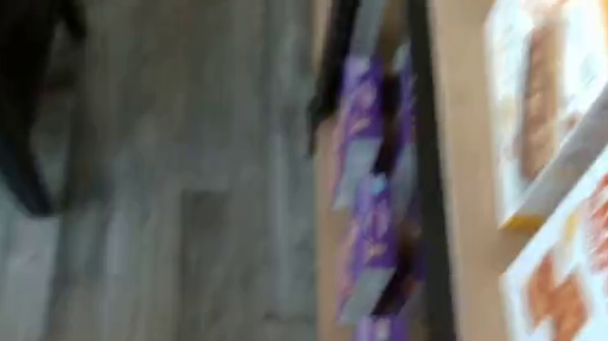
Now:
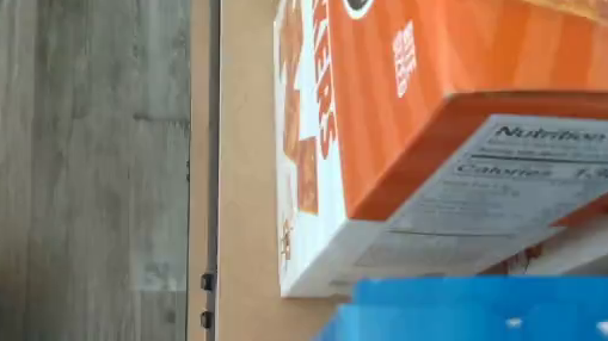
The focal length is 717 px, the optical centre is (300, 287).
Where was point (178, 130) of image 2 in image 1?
[304, 327]
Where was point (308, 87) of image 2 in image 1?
out of view
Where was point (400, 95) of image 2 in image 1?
out of view
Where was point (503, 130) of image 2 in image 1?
out of view
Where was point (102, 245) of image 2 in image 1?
out of view
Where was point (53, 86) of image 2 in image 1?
[191, 294]
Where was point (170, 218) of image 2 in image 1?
out of view
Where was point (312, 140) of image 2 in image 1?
out of view
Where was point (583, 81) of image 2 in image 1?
out of view
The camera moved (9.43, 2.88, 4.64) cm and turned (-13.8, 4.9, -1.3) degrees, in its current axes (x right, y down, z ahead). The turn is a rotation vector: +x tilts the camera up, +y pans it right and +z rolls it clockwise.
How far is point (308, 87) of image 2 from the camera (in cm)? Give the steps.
Match in image 1: out of view, so can't triangulate
Depth by eye ≈ 25.3 cm
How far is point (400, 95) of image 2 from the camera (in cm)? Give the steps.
Match in image 1: out of view, so can't triangulate
Depth by eye ≈ 15.7 cm
